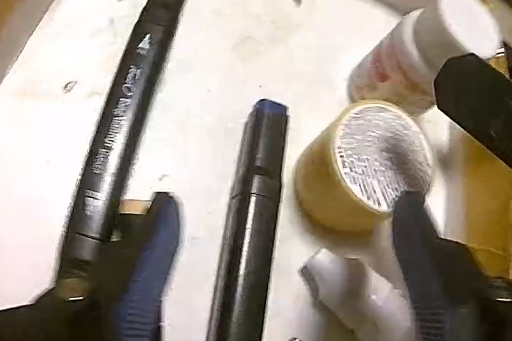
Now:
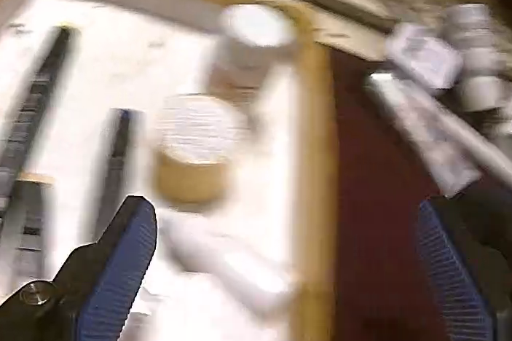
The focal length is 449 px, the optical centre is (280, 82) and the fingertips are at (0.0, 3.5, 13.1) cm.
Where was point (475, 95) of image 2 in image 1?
out of view
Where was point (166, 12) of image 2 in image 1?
out of view
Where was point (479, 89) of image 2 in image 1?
out of view
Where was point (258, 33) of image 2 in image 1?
[470, 34]
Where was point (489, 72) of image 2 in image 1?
out of view
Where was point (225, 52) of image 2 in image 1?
[411, 41]
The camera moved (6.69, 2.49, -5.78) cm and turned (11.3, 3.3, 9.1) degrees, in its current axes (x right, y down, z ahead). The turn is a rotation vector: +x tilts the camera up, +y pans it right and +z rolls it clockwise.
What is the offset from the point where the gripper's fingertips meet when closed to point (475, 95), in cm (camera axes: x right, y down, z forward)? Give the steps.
In image 1: out of view, so can't triangulate
Depth by eye ~ 31.3 cm
Right of the camera ~ 14.6 cm
Down from the camera ~ 1.0 cm
Offset = (right, down, depth) - fingertips = (14.6, 1.0, 31.3) - (0.0, 3.5, 13.1) = (14.6, -2.5, 18.2) cm
If I closed now, would that point be between the fingertips? no
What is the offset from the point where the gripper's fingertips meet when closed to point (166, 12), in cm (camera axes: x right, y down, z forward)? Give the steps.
In image 1: out of view, so can't triangulate
Depth by eye ~ 26.4 cm
Right of the camera ~ -6.9 cm
Down from the camera ~ -4.2 cm
Offset = (right, down, depth) - fingertips = (-6.9, -4.2, 26.4) - (0.0, 3.5, 13.1) = (-6.9, -7.7, 13.3) cm
If I closed now, would that point be between the fingertips? no
